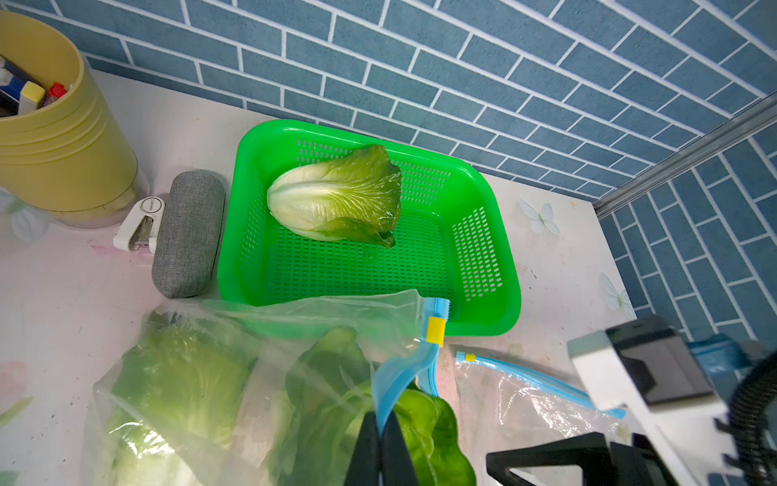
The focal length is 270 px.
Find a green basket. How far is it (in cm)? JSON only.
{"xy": [449, 258], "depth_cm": 47.0}
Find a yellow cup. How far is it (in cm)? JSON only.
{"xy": [68, 163], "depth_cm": 24.2}
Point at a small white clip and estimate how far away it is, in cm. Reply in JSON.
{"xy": [149, 208], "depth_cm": 32.9}
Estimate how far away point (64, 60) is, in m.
0.24
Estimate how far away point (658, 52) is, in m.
0.40
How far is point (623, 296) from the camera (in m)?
0.63
